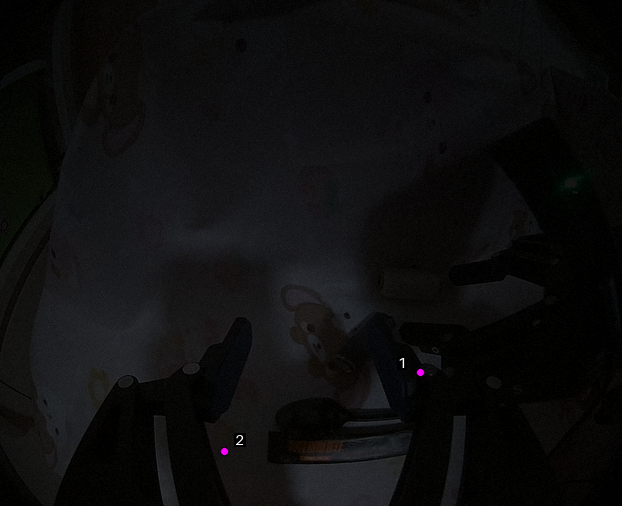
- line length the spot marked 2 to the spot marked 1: 5 in
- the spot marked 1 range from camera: 3 in
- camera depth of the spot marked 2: 4 in
